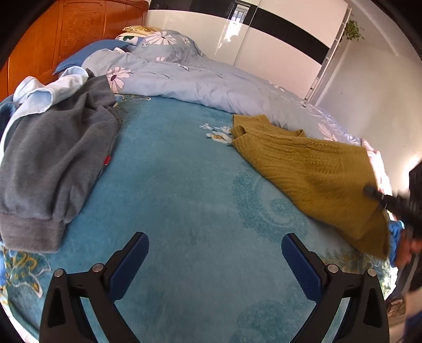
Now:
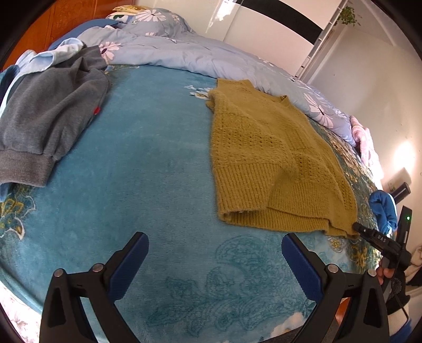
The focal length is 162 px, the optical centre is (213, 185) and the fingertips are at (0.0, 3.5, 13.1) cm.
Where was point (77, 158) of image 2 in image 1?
[90, 221]
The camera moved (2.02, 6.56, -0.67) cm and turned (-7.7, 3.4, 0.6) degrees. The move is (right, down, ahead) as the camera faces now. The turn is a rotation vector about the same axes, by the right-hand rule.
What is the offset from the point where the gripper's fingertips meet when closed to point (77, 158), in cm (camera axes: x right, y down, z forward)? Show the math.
In image 1: (90, 221)
Lens distortion: too large to triangulate
Depth by eye ≈ 16.7 cm
Right of the camera ≈ -19.4 cm
Down from the camera ≈ -3.8 cm
Offset = (right, down, depth) − fingertips = (-19.4, -3.8, 16.7) − (0.0, 3.5, 13.1) = (-19.4, -7.3, 3.6) cm
Would closing now pinch that exact spot? no
